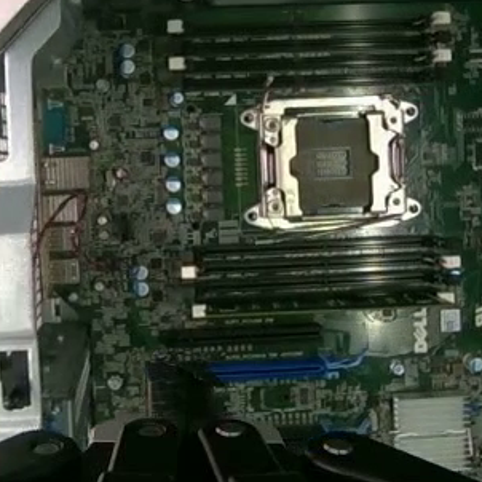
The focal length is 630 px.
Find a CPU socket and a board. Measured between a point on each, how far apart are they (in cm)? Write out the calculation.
CPU socket: at (331, 150), depth ≈ 35.7 cm
Board: at (154, 254), depth ≈ 35.9 cm
Offset in the image plane ≈ 11.7 cm
Depth offset = 35.9 - 35.7 = 0.2 cm
Total distance = √(offset in the image plane² + depth offset²) = √(11.7² + 0.2²) = 11.7 cm
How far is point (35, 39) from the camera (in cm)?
22.2
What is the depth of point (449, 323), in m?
0.364
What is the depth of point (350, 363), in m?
0.353
